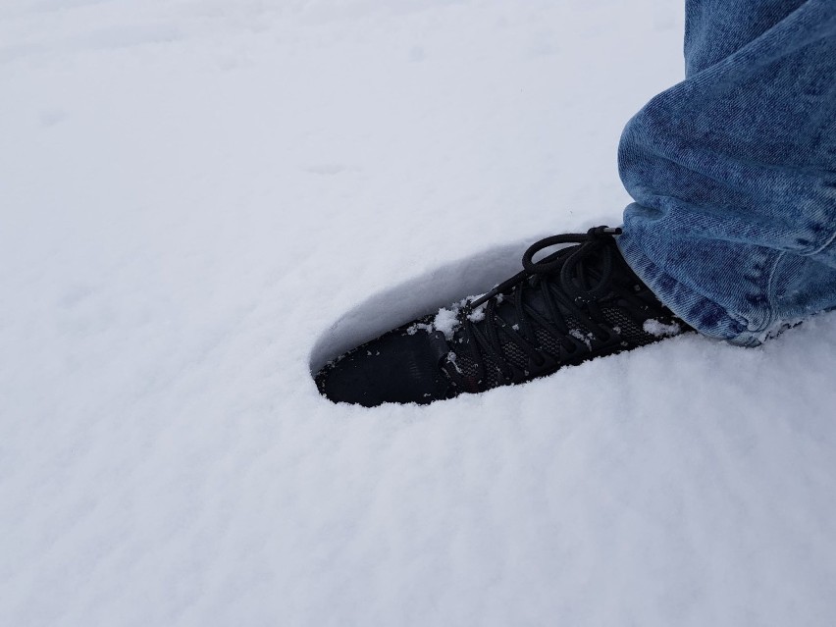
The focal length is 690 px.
- the mesh shoe upper at (513,330) distance from lens: 17 inches
